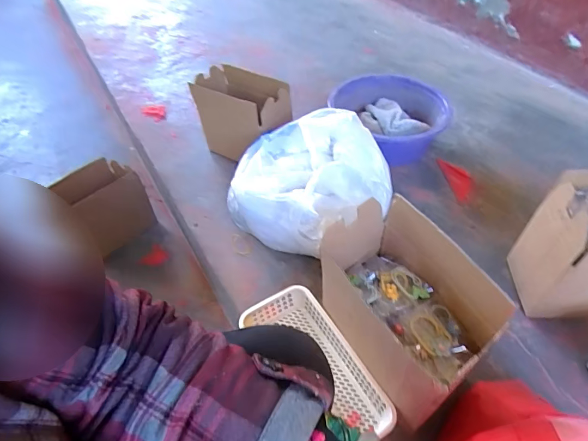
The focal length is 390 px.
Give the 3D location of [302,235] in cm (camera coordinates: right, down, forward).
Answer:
(1.7, 2.7, 67.2)

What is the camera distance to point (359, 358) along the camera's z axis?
1.870 ft

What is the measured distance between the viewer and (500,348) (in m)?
0.61

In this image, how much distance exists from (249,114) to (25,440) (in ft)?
2.25

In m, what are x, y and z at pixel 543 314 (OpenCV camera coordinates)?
(0.432, 0.163, 0.635)

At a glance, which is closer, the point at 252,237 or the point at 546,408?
the point at 546,408

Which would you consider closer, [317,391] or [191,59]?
[317,391]

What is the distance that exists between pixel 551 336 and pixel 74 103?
5.521 feet

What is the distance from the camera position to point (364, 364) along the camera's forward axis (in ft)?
1.85

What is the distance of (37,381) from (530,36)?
4.779ft

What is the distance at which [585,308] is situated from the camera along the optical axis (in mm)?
610

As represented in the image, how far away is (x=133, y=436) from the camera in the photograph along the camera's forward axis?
27.6 centimetres

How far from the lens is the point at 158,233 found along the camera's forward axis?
1.09 m

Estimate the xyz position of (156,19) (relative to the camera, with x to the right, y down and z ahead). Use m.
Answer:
(-0.652, -0.964, 1.929)

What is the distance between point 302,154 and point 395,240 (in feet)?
0.97

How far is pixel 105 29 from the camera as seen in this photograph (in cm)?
165.3

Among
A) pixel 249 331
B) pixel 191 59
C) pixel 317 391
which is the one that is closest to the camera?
pixel 317 391

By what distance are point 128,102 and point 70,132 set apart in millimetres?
322

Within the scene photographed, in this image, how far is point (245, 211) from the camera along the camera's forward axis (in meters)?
0.72

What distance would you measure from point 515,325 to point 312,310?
35.3cm

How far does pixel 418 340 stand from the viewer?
50.9 centimetres

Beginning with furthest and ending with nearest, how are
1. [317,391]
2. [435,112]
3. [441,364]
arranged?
[435,112] → [441,364] → [317,391]

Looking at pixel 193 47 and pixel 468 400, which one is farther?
pixel 193 47
